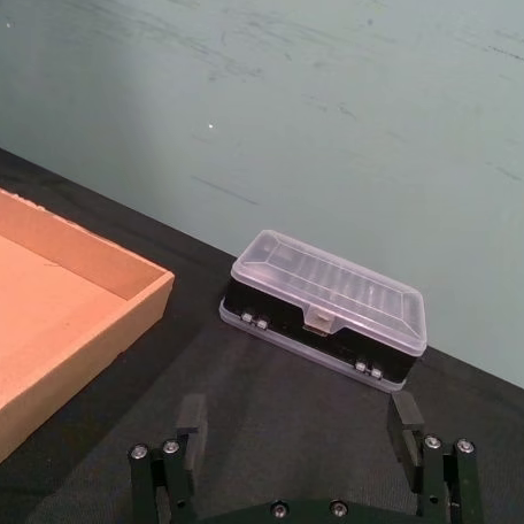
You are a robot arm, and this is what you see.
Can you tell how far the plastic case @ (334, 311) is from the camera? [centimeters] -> About 32.7 cm from the camera.
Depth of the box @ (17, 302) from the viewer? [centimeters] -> 30.1 cm, roughly.
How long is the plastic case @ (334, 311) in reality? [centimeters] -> Around 14.9 cm long.
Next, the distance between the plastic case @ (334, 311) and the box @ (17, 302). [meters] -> Straight line: 0.218 m.
